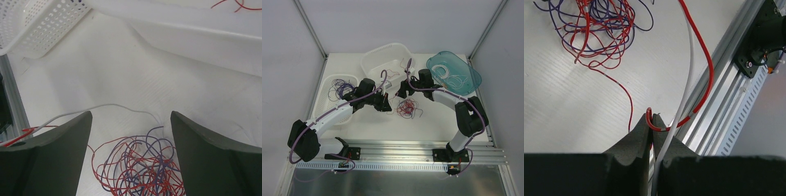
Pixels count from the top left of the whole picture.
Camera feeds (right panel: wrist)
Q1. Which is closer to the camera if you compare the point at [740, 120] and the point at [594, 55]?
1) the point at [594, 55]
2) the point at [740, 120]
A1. 1) the point at [594, 55]

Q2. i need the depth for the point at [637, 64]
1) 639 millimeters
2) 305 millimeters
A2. 2) 305 millimeters

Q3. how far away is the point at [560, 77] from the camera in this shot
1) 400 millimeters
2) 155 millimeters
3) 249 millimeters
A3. 3) 249 millimeters

